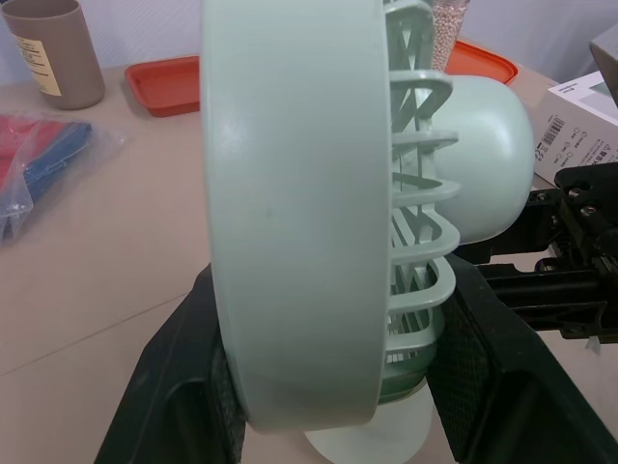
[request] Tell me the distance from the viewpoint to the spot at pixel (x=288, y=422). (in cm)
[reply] 6.9 cm
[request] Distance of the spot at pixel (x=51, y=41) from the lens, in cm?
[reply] 37.0 cm
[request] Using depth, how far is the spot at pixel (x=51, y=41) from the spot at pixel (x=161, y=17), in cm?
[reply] 24.3 cm
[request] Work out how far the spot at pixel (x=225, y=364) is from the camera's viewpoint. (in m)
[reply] 0.063 m
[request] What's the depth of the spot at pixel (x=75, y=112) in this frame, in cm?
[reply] 42.8 cm
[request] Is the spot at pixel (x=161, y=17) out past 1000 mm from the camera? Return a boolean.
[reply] False
